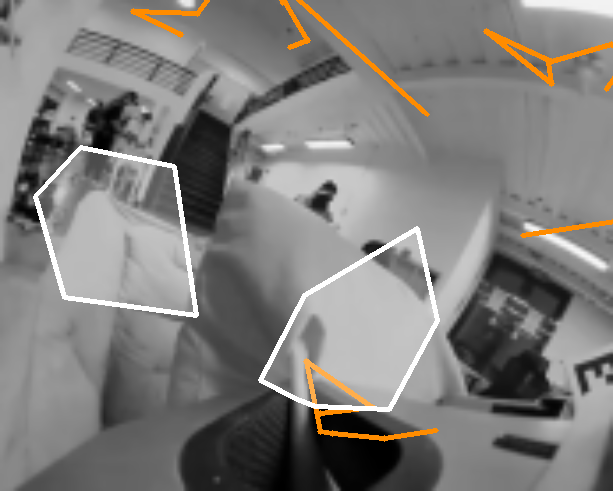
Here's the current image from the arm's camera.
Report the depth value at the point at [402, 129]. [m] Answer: 2.60 m
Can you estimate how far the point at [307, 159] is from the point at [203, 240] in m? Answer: 4.42 m
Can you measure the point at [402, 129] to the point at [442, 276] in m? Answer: 1.98 m
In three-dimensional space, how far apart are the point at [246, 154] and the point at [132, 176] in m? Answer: 2.25 m
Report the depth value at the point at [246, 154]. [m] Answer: 4.18 m
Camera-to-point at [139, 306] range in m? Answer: 0.38 m
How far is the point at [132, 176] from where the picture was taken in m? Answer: 2.59 m
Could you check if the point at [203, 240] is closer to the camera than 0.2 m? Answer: no
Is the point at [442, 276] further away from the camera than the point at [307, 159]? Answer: no
